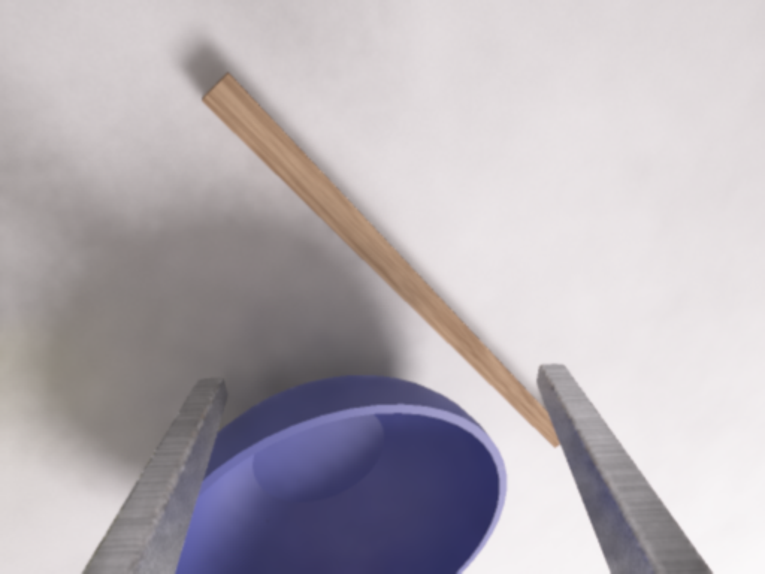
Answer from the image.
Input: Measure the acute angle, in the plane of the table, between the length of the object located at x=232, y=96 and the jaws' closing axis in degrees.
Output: about 52°
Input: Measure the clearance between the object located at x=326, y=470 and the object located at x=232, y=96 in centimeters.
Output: about 1.9 centimetres
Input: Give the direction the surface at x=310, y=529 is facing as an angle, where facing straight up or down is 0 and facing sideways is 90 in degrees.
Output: about 35°
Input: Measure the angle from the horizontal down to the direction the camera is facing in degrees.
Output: about 56°
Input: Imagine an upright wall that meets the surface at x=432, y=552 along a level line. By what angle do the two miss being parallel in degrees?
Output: about 16°
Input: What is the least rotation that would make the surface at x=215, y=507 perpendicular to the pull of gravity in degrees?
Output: about 38°
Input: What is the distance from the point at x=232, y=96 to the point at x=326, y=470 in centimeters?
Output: about 12.7 centimetres
